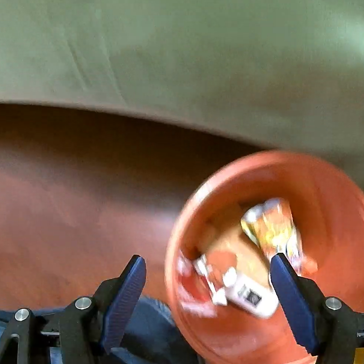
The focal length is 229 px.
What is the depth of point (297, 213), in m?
0.318
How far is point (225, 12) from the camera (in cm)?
9.9
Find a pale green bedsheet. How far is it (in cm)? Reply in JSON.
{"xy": [207, 55], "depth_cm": 13.6}
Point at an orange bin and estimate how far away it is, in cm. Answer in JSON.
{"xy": [338, 221], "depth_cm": 26.2}
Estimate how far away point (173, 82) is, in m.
0.171
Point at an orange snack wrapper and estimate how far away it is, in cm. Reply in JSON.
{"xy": [276, 229], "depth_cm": 28.9}
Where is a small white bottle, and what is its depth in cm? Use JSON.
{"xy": [250, 295], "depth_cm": 30.0}
